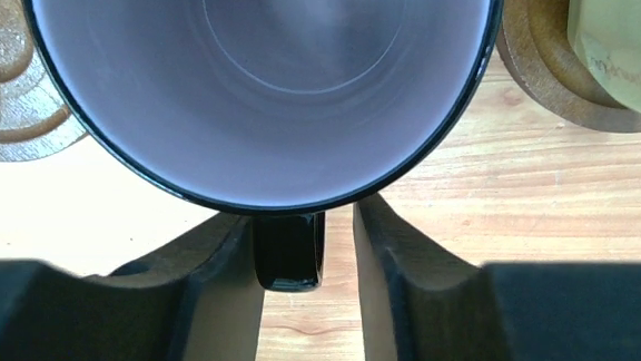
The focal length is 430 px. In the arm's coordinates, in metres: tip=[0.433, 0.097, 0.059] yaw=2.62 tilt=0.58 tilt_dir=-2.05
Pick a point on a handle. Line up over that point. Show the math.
Handle: at (288, 244)
Going straight down, the gripper lands at: (313, 189)
Offset right in the picture ≈ -0.003 m
Offset up in the picture ≈ 0.002 m
Picture right, in the arm's axes = (cos(yaw), sin(yaw)) = (cos(2.62), sin(2.62)) = (-0.867, 0.498)
Picture up, in the arm's axes = (-sin(yaw), cos(yaw)) = (-0.498, -0.867)
Move = offset right × picture right + offset up × picture up = -0.003 × (-0.867, 0.498) + 0.002 × (-0.498, -0.867) = (0.002, -0.003) m
New position = tip + move = (0.433, 0.097) + (0.002, -0.003) = (0.435, 0.094) m
Length of the move = √(0.002² + (-0.003)²) = 0.004 m
Lined up before the move (within 0.02 m)? 0.004 < 0.02, so yes
